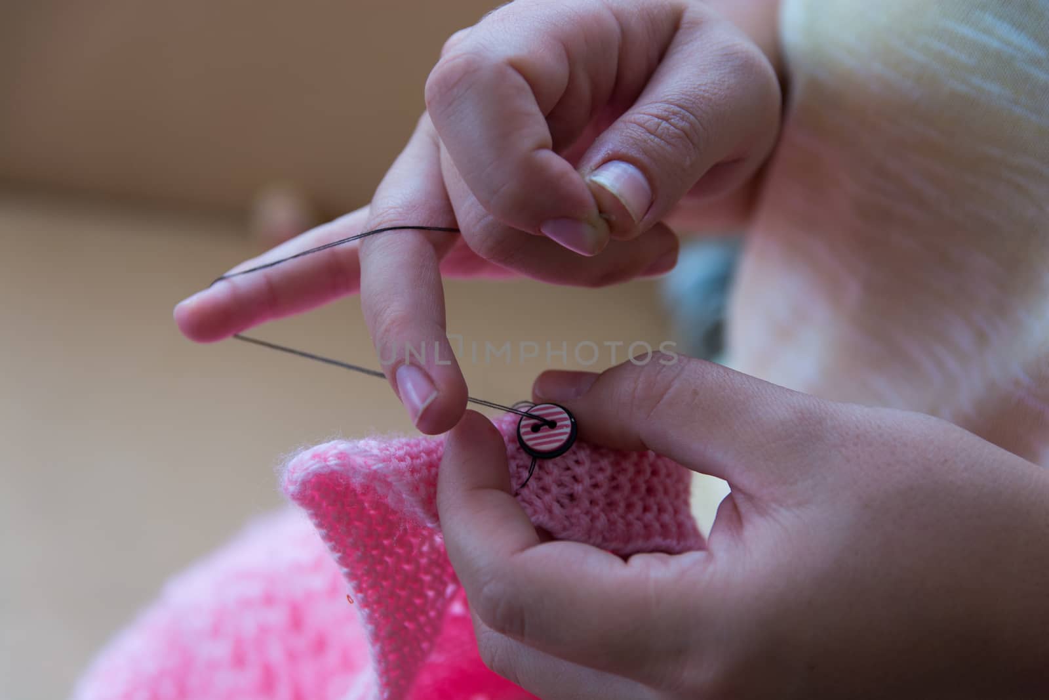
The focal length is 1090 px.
The span of the striped button at pixel (x=547, y=430) from edge to edge is 1.2 cm.
